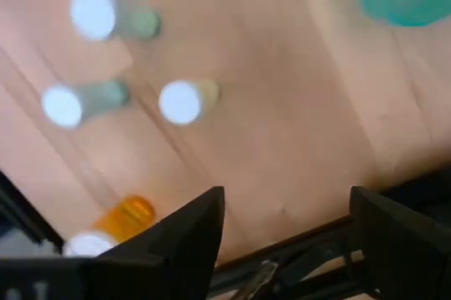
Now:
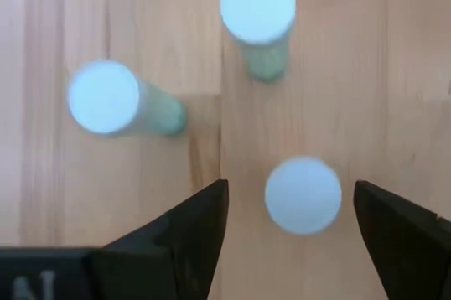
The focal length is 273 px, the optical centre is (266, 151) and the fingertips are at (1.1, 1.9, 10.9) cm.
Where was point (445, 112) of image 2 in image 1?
out of view
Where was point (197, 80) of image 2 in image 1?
[117, 62]
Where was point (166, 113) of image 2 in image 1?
[108, 94]
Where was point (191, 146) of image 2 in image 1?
[140, 103]
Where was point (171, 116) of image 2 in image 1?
[113, 93]
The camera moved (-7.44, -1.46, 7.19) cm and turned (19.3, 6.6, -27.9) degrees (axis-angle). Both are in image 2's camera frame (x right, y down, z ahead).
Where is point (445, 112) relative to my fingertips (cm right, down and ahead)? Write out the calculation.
Match in image 1: out of view, so can't triangulate
Estimated depth ≈ 14.7 cm
Right of the camera = (x - centre x) · depth / focal length = (445 - 266) · 14.7 / 273 = 9.6 cm
Down from the camera = (y - centre y) · depth / focal length = (112 - 151) · 14.7 / 273 = -2.1 cm
Offset = (right, down, depth) - fingertips = (9.6, -2.1, 14.7) - (1.1, 1.9, 10.9) = (8.5, -4.0, 3.8) cm
Between the fingers? no
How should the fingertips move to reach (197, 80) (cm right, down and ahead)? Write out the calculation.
Match in image 1: (117, 62)
Lens distortion: small
Without the rotation = (117, 62) rotated by (-19.3, -6.6, 27.9) degrees = (128, 87)
Disparity in x = 128 - 197 = -69 px
Pixels from centre = 128 - 266 = -138 px
Depth = (focal length · move right - pixels from centre · move ahead) / disparity = (273 · (-7.44) - (-138) · 7.19) / (-69) = (-2031.12 - (-992.22)) / (-69) = -1038.9 / (-69) = 15.1 cm
Right of the camera = (x - centre x) · depth / focal length = (197 - 266) · 15.1 / 273 = -3.8 cm
Down from the camera = (y - centre y) · depth / focal length = (80 - 151) · 15.1 / 273 = -3.9 cm
Offset = (right, down, depth) - fingertips = (-3.8, -3.9, 15.1) - (1.1, 1.9, 10.9) = (-4.9, -5.8, 4.2) cm
Between the fingers? no
